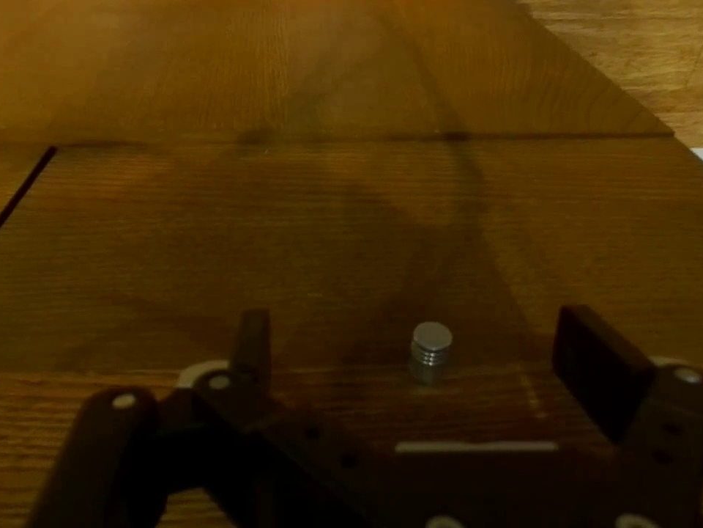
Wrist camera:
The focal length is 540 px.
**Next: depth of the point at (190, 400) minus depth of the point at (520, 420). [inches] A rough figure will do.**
-2 inches.

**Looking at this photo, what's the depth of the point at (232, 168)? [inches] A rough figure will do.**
11 inches.

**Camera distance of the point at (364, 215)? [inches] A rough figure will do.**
10 inches.

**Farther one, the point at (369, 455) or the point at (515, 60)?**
The point at (515, 60).

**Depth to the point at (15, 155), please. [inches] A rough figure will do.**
11 inches.

